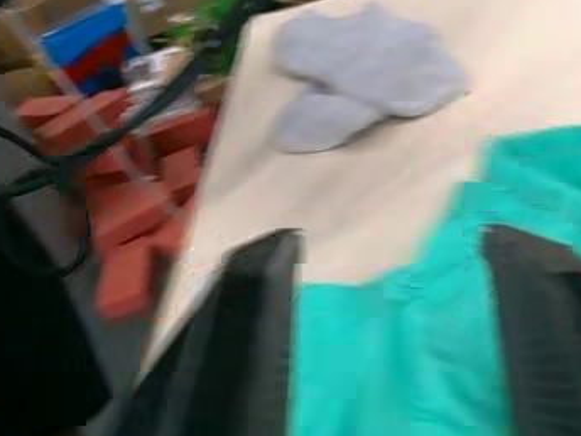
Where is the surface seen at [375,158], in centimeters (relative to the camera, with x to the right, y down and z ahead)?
(4.6, -3.3, 35.8)

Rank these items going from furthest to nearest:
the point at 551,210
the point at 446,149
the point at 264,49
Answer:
1. the point at 264,49
2. the point at 446,149
3. the point at 551,210

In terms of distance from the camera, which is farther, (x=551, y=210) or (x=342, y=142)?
(x=342, y=142)

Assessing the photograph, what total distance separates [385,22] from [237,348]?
0.45m

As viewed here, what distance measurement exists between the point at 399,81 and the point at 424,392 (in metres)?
0.25

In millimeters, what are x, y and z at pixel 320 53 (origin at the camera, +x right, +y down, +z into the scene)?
(21, -120, 476)

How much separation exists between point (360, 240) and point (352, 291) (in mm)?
56

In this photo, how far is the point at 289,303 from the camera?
0.279ft

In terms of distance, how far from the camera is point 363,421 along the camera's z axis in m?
0.20

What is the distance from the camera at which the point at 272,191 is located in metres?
0.37

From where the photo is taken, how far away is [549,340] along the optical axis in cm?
7.1

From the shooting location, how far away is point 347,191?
1.127 feet

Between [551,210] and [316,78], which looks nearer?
[551,210]

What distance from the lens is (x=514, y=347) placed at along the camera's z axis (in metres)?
0.08

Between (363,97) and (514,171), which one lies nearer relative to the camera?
(514,171)

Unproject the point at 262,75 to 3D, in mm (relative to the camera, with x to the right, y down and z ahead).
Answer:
(-21, -109, 500)

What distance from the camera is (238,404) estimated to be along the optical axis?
6.4 cm

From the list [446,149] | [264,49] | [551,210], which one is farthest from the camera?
[264,49]

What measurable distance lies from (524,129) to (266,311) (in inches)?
11.25

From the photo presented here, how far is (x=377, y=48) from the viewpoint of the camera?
0.45 metres

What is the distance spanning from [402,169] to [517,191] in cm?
8.5

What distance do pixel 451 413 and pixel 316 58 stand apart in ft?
1.08

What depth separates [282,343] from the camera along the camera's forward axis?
77 millimetres
